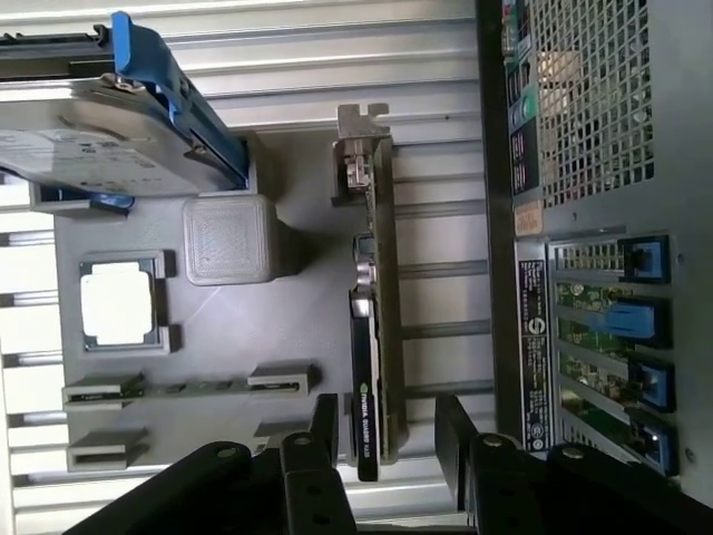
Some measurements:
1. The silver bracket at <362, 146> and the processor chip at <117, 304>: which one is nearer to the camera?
the silver bracket
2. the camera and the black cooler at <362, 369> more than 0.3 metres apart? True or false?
false
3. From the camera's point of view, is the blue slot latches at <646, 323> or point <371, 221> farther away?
point <371, 221>
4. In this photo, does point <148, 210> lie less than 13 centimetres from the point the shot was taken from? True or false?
false
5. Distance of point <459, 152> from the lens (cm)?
about 28.6 centimetres
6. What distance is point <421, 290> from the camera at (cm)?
about 28.7 centimetres
